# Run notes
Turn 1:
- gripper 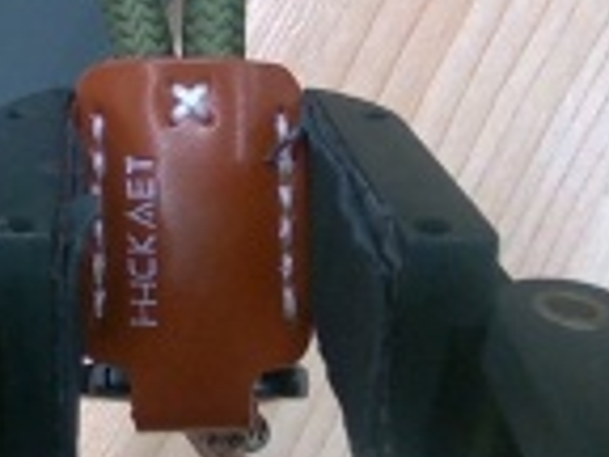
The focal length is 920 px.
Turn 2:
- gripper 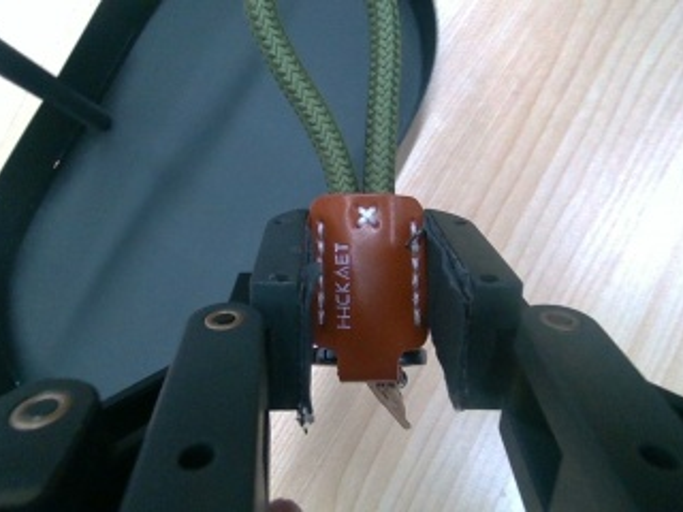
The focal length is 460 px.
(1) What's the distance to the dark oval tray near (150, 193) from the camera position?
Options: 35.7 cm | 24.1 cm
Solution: 24.1 cm
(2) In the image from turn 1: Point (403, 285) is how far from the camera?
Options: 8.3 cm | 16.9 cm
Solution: 8.3 cm
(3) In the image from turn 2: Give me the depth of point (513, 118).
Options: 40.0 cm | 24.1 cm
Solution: 24.1 cm
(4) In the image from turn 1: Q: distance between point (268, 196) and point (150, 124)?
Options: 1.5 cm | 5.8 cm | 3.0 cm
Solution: 1.5 cm
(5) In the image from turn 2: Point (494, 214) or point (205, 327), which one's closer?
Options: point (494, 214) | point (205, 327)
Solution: point (205, 327)
